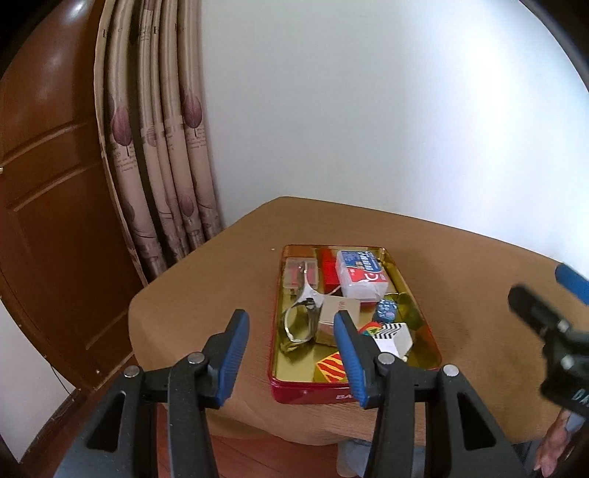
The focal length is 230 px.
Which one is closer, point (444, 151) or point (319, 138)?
point (444, 151)

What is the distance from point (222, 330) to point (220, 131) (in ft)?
2.393

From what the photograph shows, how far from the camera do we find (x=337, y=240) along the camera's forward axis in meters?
0.501

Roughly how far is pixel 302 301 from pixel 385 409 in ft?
0.736

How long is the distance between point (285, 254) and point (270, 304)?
0.084 m

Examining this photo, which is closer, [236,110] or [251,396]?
[251,396]

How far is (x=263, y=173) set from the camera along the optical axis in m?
0.742

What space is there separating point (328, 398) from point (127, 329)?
0.937 metres

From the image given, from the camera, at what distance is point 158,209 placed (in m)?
0.679

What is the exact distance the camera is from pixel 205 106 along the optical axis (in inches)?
27.30

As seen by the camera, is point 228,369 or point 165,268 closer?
point 228,369

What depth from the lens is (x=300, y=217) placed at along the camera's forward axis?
2.004 feet

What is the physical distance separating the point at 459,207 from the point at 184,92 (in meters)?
0.999

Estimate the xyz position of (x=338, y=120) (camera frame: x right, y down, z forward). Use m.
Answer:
(0.131, -0.376, 0.548)

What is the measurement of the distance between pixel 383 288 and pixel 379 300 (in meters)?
0.018

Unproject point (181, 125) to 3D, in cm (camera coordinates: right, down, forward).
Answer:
(-39.9, -46.5, 65.3)

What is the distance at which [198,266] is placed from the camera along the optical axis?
1.376ft

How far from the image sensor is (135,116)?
1.667ft

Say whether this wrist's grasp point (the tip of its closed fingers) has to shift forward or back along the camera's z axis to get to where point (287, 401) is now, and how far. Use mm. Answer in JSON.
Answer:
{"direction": "forward", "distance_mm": 60}

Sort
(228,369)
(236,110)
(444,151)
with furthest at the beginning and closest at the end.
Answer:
(236,110), (444,151), (228,369)

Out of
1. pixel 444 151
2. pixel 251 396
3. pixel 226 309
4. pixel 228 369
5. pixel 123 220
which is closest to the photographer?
pixel 228 369

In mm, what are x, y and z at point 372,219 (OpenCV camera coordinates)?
(228, -97, 606)

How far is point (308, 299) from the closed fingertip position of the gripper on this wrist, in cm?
14.9

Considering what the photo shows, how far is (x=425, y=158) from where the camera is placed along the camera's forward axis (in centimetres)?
49.2

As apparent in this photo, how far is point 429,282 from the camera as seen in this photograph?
375mm

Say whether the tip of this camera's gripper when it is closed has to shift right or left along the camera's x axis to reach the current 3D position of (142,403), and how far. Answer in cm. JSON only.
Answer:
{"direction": "left", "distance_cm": 5.1}

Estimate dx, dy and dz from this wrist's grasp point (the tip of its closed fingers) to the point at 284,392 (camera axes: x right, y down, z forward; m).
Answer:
(-0.007, 0.090, 0.046)
